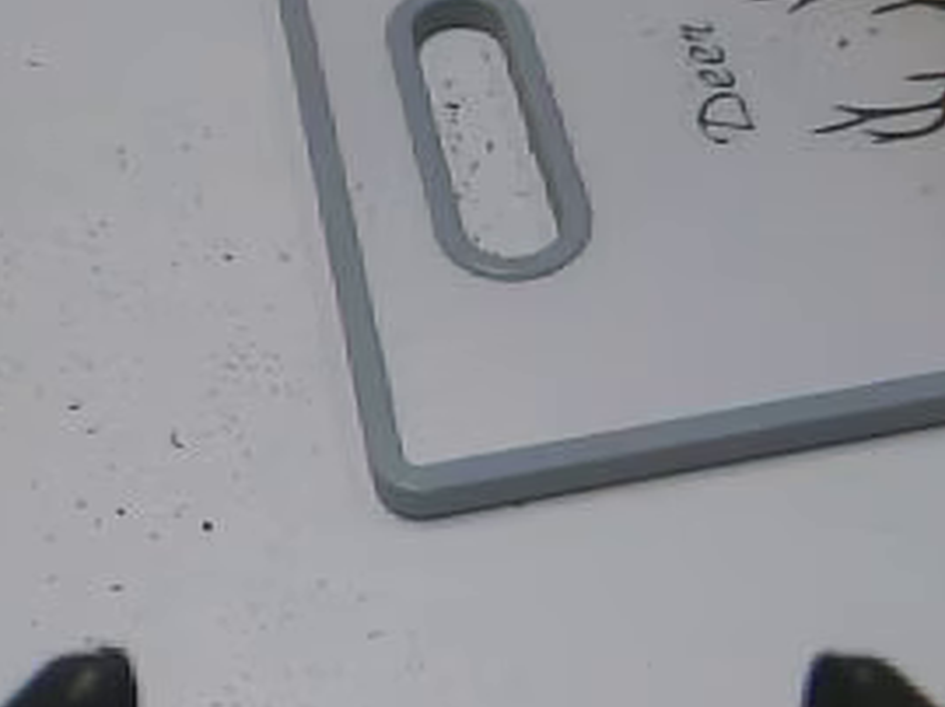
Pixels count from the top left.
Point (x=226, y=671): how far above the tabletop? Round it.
~0.00 m
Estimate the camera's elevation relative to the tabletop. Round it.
~0.33 m
